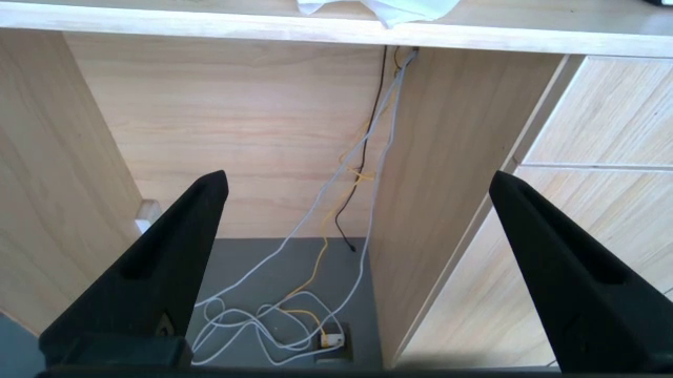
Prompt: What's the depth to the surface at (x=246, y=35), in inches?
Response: 10.0 inches

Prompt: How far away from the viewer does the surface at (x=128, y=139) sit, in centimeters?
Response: 92.9 centimeters

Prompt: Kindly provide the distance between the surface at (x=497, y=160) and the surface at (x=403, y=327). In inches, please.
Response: 21.0 inches

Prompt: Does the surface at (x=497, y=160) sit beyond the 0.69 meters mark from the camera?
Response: no

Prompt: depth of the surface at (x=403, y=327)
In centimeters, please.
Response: 82.8 centimeters

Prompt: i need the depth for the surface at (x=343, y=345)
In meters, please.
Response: 1.054 meters

